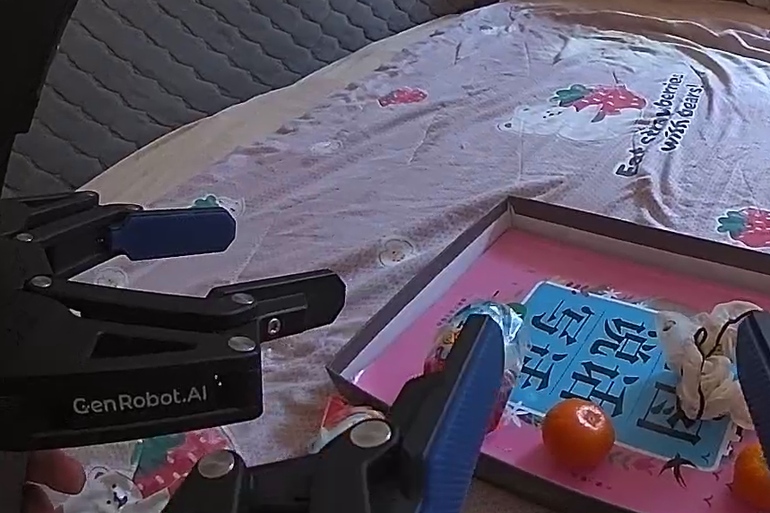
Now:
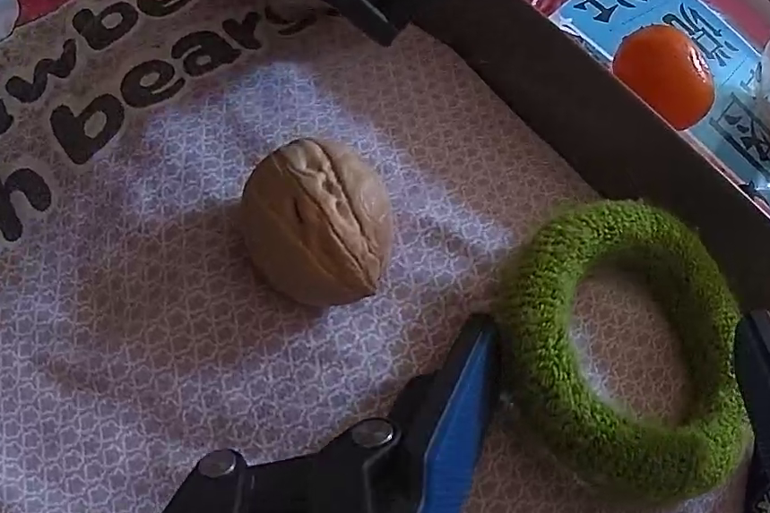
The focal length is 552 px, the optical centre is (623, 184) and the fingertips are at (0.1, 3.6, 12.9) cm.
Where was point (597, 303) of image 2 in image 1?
out of view
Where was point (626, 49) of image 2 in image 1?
[546, 430]
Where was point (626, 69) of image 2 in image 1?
[549, 444]
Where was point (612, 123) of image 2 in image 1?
[548, 491]
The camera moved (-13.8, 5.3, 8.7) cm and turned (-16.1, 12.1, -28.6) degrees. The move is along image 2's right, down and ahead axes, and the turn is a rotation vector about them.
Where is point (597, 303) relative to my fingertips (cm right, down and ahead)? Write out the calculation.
Same point in image 1: out of view, so can't triangulate
Depth by eye ≈ 14.3 cm
Right of the camera = (x − centre x) × depth ÷ focal length = (597 − 623) × 14.3 ÷ 552 = -0.7 cm
Down from the camera = (y − centre y) × depth ÷ focal length = (303 − 184) × 14.3 ÷ 552 = 3.1 cm
From the fingertips = (right, down, depth) − fingertips = (-0.7, 3.1, 14.3) − (0.1, 3.6, 12.9) = (-0.8, -0.5, 1.4) cm
Between the fingers? maybe
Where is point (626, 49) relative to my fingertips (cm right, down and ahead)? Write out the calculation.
Same point in image 1: (546, 430)
Lens distortion: too large to triangulate
Depth by eye ≈ 18.6 cm
Right of the camera ≈ 0.1 cm
Down from the camera ≈ -4.7 cm
From the fingertips = (right, down, depth) − fingertips = (0.1, -4.7, 18.6) − (0.1, 3.6, 12.9) = (0.0, -8.3, 5.7) cm
Between the fingers? no
